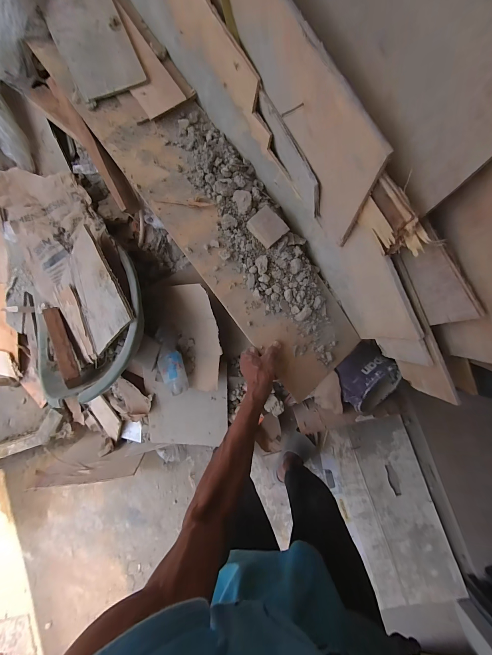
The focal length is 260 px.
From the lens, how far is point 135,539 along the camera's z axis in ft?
4.473

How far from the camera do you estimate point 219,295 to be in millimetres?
574

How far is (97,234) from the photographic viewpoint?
645mm

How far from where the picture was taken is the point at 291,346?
59.8cm

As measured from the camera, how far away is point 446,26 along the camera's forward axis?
221mm

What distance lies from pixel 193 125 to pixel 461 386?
78.3 cm

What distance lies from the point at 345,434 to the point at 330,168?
100.2cm

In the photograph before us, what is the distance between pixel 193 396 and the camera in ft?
2.642

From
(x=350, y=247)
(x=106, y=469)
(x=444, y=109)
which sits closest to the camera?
(x=444, y=109)

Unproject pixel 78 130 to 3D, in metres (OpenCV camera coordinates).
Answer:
(-0.404, -0.474, 0.636)

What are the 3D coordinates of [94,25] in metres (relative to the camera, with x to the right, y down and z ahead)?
(-0.330, -0.659, 0.578)

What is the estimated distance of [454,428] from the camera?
124.1cm

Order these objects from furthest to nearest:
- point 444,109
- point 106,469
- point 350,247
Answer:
point 106,469 → point 350,247 → point 444,109

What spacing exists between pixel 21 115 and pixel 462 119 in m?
1.035

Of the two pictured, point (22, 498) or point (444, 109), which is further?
point (22, 498)

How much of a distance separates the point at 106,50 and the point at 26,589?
238.0cm

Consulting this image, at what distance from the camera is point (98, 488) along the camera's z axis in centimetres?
137.7

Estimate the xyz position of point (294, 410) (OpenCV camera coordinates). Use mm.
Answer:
(164, 279, 886)

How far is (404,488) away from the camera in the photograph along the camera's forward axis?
1039mm

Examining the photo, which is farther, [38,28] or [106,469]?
[106,469]

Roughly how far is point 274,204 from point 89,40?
529 mm

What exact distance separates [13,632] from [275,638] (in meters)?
2.200
